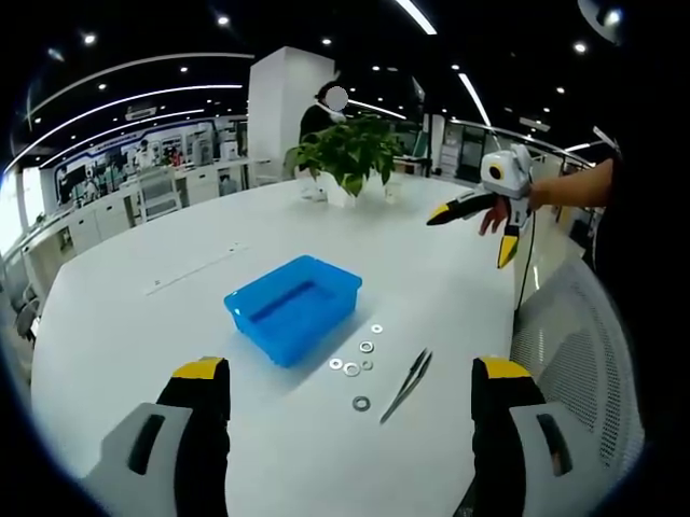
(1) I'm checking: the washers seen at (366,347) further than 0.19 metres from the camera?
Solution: Yes
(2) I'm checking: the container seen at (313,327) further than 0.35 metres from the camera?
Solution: No
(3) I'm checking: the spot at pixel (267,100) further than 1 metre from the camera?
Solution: Yes
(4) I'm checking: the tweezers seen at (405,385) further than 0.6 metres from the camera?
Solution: No
